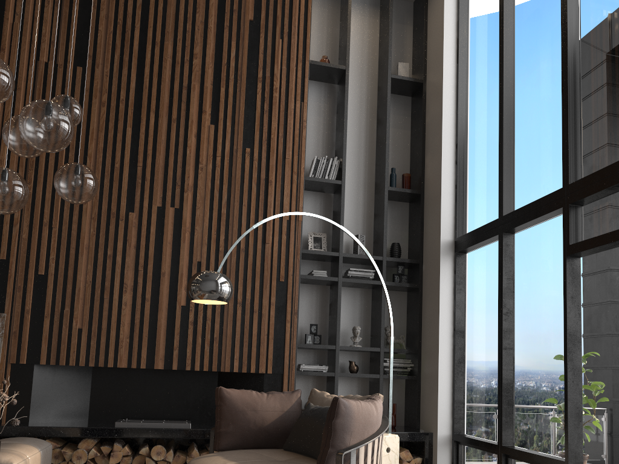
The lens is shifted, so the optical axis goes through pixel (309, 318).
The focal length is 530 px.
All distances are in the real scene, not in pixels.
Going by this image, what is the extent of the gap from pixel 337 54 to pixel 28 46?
132 inches

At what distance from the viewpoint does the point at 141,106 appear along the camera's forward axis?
532 centimetres

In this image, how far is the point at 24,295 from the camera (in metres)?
4.92

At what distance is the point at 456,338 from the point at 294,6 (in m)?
4.00

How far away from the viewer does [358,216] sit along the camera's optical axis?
626cm

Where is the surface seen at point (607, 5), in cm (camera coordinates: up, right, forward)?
(227, 217, 385)

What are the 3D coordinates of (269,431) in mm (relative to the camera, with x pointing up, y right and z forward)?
(-908, -316, 4228)

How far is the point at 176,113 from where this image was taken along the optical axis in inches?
211

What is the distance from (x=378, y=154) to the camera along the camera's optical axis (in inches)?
248

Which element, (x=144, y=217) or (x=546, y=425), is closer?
(x=546, y=425)

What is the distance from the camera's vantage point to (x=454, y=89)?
584 cm

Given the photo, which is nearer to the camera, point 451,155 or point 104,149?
point 104,149

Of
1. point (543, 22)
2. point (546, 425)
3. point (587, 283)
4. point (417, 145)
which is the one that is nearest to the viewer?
point (546, 425)

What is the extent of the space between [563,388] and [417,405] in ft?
6.57

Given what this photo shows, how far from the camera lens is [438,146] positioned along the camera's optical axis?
583 centimetres

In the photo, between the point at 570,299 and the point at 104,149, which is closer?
the point at 570,299

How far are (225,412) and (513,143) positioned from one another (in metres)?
3.56

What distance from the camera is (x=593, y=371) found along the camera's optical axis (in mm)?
6968

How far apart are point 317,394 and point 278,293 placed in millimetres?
1405

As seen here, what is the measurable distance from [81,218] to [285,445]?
9.71 ft

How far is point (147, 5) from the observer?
5.43 m

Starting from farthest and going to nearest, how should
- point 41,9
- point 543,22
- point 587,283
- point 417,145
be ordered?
point 587,283 > point 417,145 > point 41,9 > point 543,22

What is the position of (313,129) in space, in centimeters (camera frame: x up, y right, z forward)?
(222, 5, 624)
